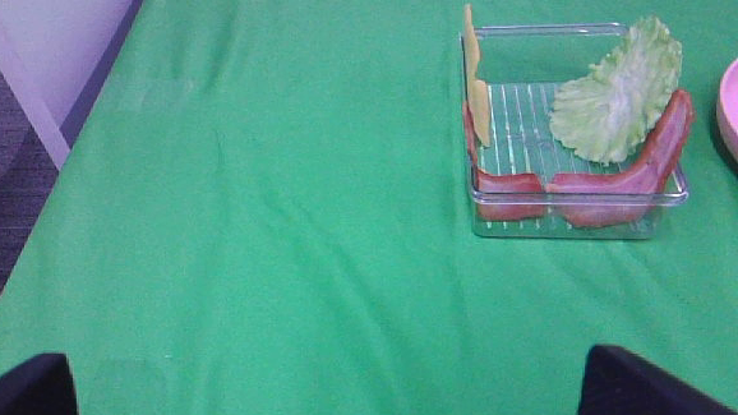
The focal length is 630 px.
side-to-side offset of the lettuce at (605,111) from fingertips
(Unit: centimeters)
right by 21.7 centimeters

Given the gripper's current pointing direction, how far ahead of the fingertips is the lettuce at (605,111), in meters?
0.376 meters

